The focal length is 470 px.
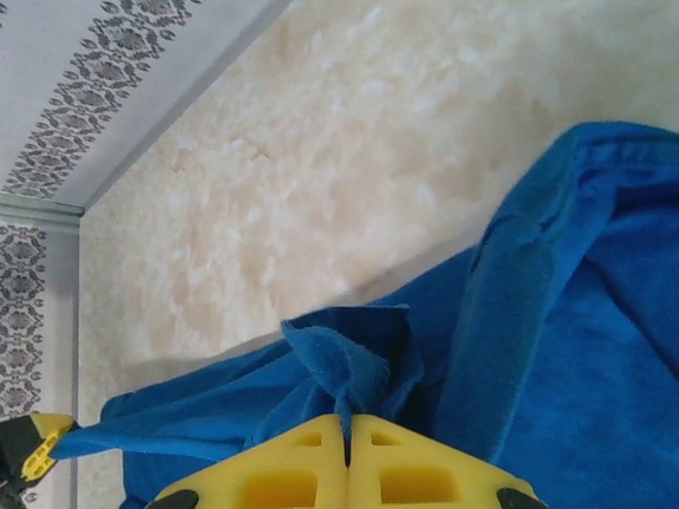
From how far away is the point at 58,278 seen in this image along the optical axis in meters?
0.795

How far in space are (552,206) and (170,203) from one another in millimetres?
446

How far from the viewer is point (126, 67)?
0.513 m

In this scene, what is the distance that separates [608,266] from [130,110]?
569 millimetres

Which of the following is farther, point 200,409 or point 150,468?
point 150,468

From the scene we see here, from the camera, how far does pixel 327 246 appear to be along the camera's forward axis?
1.097 feet

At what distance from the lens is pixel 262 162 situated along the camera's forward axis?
40.3 cm

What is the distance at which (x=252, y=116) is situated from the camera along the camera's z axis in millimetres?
423

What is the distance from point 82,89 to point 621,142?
560mm

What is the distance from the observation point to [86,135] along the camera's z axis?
62.3 centimetres

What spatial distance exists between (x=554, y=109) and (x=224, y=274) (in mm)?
306

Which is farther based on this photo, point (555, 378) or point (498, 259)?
point (555, 378)

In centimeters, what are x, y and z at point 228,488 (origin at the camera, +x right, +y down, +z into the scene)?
(-1.6, 3.3, 6.4)

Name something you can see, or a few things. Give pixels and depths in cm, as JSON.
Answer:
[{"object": "t-shirt", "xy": [600, 366], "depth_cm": 19.5}]

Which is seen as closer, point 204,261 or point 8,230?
point 204,261

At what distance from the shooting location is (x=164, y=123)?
576 mm

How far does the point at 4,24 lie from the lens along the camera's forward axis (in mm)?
441

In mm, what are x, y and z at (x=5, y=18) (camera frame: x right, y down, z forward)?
(-312, -221, 436)
